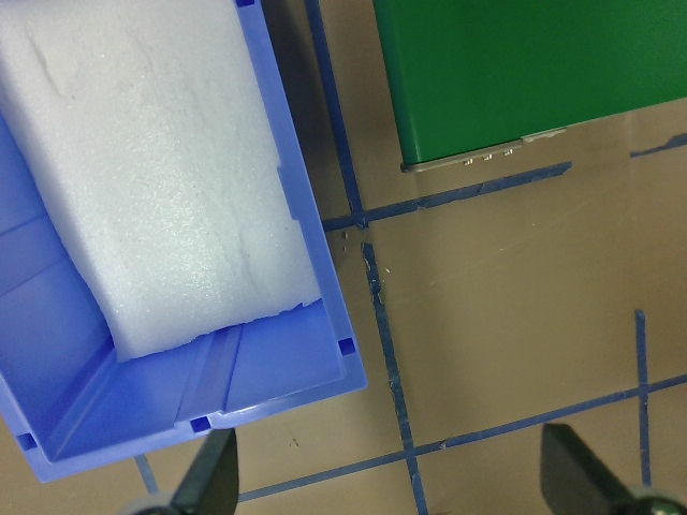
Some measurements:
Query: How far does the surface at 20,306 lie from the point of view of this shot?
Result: Approx. 30.1 centimetres.
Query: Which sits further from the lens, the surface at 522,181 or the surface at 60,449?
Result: The surface at 522,181.
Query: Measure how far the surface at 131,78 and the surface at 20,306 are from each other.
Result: Approx. 16.1 centimetres.
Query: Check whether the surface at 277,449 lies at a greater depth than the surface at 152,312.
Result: Yes.
